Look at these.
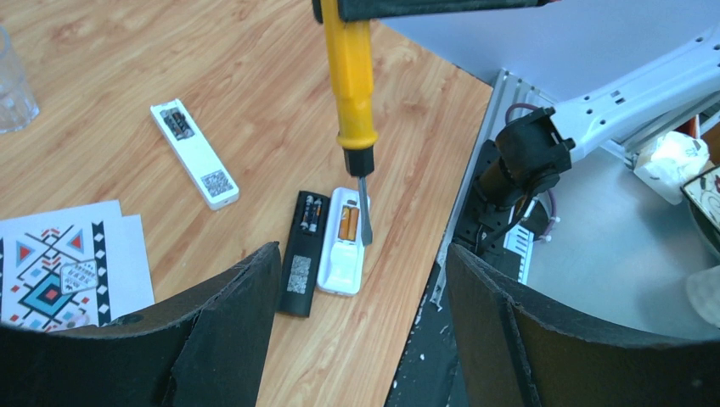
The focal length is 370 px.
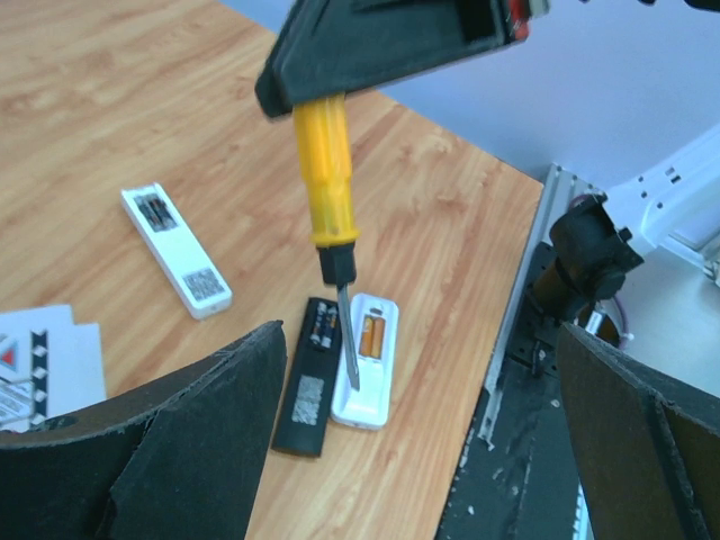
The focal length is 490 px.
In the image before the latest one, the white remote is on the left.
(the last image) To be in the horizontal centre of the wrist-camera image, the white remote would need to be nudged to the right.
